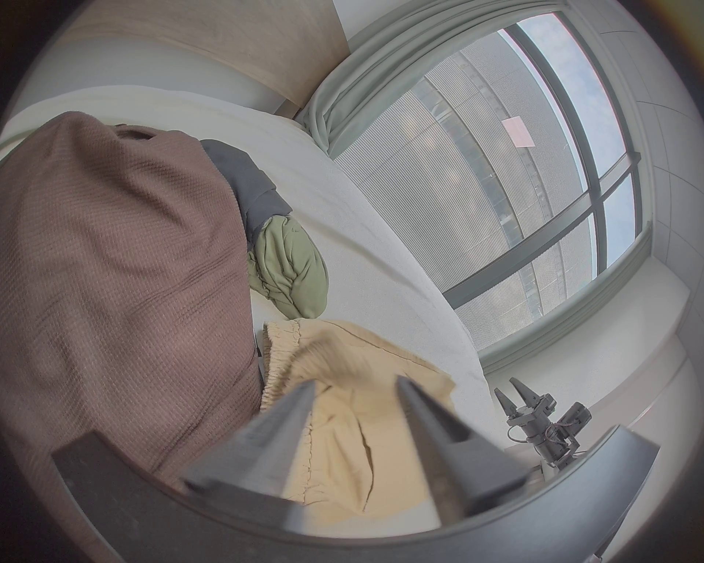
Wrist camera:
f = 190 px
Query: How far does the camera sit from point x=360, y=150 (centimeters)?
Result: 100.4 centimeters
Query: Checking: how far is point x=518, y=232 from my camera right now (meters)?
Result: 1.070 meters
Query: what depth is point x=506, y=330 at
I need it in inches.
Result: 56.4 inches
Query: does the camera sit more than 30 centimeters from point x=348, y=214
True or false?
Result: True
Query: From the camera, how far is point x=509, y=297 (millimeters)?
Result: 1270 millimeters
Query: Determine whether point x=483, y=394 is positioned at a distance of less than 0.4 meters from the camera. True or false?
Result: False
